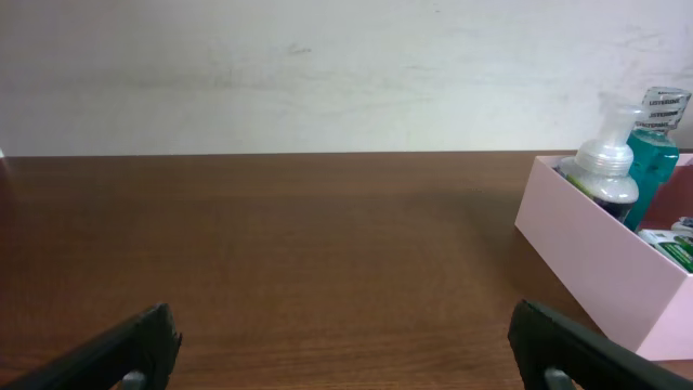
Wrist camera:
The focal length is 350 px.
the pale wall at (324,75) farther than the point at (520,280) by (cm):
21.2
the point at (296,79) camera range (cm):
56.5
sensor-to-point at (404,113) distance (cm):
60.1
